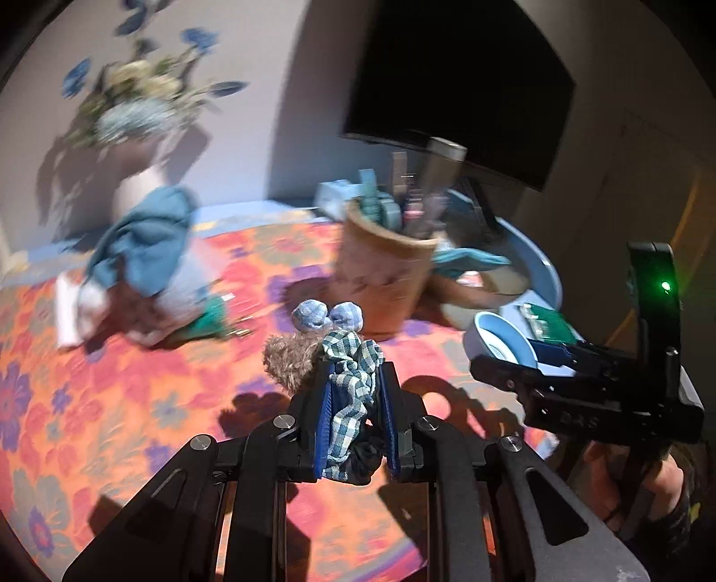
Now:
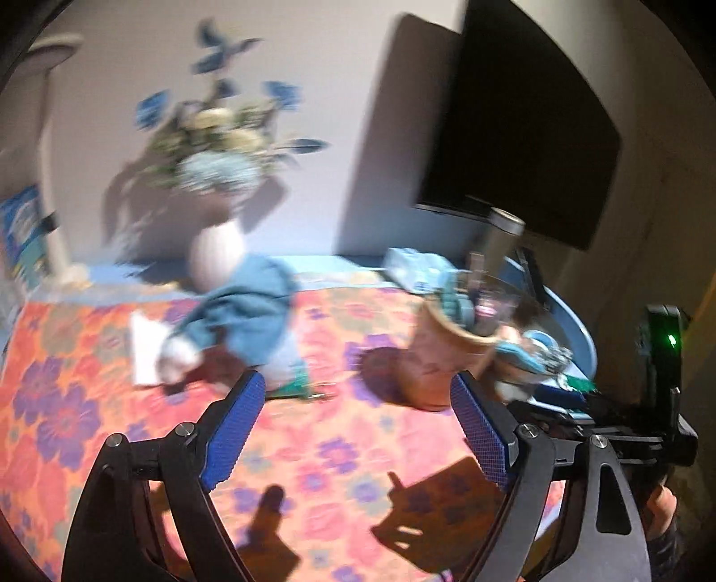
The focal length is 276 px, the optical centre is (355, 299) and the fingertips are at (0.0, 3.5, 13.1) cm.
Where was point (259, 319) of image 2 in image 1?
[159, 245]
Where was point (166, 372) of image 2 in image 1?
[82, 327]
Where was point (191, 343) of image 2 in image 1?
[98, 286]
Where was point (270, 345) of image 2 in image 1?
[170, 271]
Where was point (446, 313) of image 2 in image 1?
[370, 218]
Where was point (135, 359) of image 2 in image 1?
[58, 322]
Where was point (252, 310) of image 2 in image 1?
[151, 237]
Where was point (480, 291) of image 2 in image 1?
[409, 195]
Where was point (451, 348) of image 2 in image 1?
[378, 255]
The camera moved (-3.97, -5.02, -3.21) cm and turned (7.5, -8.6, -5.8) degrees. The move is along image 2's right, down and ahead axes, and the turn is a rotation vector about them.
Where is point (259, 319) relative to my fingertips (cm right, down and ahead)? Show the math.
Match in image 1: (159, 245)
Lens distortion: too large to triangulate
Depth ≈ 23.0 cm
Right of the camera ≈ -8.3 cm
Down from the camera ≈ 1.8 cm
Offset = (right, down, depth) - fingertips = (-8.3, 1.8, 23.0) - (0.0, 3.5, 13.1) = (-8.3, -1.7, 9.9) cm
Between the fingers? no
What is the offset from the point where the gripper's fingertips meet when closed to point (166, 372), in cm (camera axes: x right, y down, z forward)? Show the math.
Match in image 1: (82, 327)
Lens distortion: too large to triangulate
Depth ≈ 22.1 cm
Right of the camera ≈ -18.8 cm
Down from the camera ≈ 7.3 cm
Offset = (right, down, depth) - fingertips = (-18.8, 7.3, 22.1) - (0.0, 3.5, 13.1) = (-18.8, 3.8, 9.0) cm
Between the fingers? no
